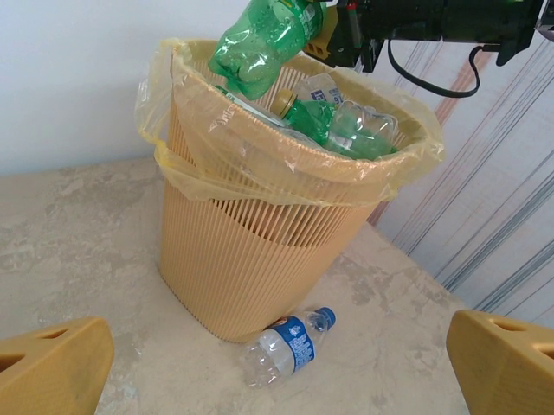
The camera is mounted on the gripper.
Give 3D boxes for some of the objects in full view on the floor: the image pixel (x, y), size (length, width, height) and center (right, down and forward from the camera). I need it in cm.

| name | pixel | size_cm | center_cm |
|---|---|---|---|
| clear plastic bottle | [292, 342] | [14.1, 5.8, 4.7] | [2.6, 17.6, 43.8] |

